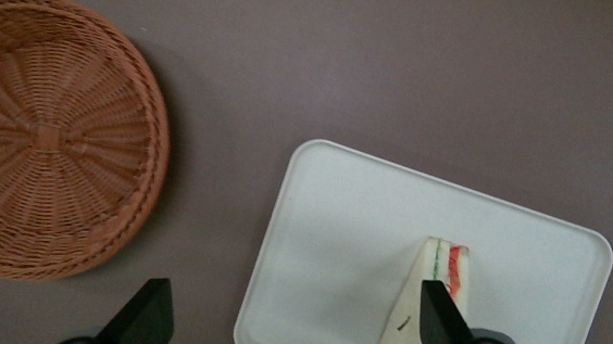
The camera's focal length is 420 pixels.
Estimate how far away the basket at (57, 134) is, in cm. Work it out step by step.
Real size ≈ 27.2 cm
Edges: (75, 5), (75, 274)
Size in pixels = 274 - 5 = 269 px
Depth = focal length · real size / size in pixels = 420 · 27.2 / 269 = 42.5 cm
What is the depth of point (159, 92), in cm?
42.1
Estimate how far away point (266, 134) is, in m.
0.48
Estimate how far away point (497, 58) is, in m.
0.47
